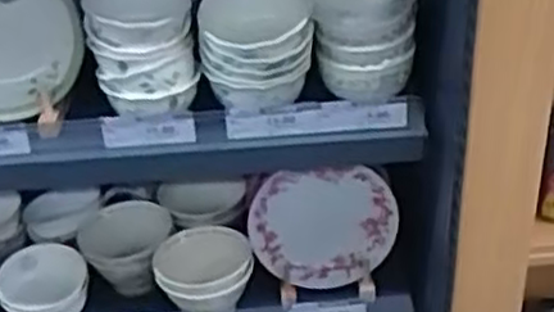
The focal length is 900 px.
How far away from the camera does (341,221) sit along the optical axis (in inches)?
49.70

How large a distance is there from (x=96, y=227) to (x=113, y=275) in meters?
0.095

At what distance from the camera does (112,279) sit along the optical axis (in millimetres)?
1256

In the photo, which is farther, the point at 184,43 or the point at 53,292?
the point at 53,292

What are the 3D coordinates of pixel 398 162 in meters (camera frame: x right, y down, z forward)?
(0.146, 0.008, 1.069)

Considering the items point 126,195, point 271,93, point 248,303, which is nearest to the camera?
point 271,93

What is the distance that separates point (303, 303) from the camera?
3.988ft

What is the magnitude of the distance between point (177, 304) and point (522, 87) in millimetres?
524

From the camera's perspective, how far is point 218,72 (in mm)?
1030

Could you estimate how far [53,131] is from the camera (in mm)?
1076

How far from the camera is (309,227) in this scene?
127.0cm

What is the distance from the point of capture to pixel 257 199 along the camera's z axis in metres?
1.219

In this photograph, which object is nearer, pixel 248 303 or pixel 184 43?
pixel 184 43

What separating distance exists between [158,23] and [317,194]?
376 millimetres

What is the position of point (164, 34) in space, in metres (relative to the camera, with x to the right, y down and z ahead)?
(-0.124, -0.135, 1.000)

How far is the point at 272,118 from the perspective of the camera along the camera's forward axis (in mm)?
1026

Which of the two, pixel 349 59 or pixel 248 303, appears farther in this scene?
pixel 248 303

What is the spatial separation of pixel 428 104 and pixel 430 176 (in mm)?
92

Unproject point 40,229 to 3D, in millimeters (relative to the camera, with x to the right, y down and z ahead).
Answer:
(-341, 106, 1318)

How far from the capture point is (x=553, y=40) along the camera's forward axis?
3.227 feet

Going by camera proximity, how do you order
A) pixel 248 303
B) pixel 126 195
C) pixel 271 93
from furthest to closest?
pixel 126 195
pixel 248 303
pixel 271 93

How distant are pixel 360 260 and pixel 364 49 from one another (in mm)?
373

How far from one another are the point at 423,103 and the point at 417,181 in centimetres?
11.3
